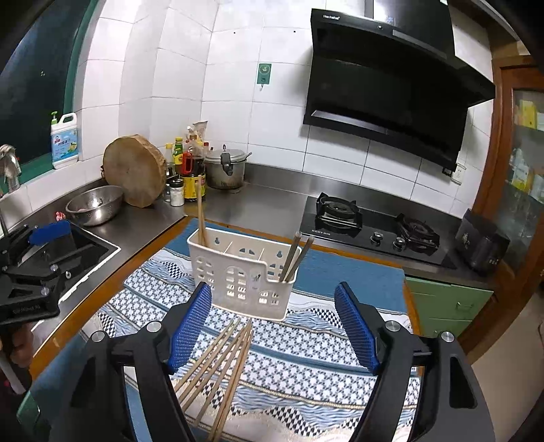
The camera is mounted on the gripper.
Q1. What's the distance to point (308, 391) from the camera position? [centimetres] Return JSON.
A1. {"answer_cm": 26.2}

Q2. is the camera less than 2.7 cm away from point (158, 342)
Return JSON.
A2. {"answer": false}

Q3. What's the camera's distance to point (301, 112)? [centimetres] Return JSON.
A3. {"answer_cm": 96.2}

